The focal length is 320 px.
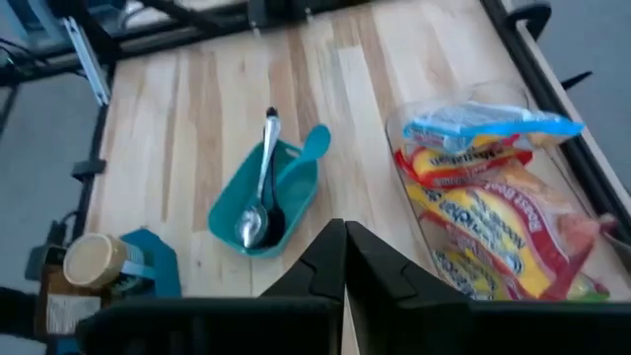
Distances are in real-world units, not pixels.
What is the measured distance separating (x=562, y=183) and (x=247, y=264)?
435 mm

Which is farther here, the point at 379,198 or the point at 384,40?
the point at 384,40

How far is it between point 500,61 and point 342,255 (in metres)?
0.571

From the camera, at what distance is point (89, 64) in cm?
59.4

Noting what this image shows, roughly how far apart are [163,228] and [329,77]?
368mm

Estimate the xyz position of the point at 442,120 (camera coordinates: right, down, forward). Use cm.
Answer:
(13.9, -6.3, 35.0)

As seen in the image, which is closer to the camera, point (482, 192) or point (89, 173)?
point (482, 192)

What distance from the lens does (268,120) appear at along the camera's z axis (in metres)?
0.441

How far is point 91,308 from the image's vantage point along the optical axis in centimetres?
38.3

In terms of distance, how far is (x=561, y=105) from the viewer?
45.4 centimetres

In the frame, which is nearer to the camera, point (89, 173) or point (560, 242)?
point (560, 242)

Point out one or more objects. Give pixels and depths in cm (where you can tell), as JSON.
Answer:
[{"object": "teal spoon", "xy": [315, 143], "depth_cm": 41.5}, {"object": "transparent bin", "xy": [433, 102]}, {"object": "metal spoon", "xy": [258, 213], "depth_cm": 44.1}]

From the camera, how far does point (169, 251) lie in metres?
0.439

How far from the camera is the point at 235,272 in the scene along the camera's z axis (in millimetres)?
438

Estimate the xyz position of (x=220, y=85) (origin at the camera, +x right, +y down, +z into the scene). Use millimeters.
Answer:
(-177, -173, 594)

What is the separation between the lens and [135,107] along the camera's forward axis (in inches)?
23.75

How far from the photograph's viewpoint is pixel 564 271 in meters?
0.259

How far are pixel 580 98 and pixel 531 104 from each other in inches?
43.30
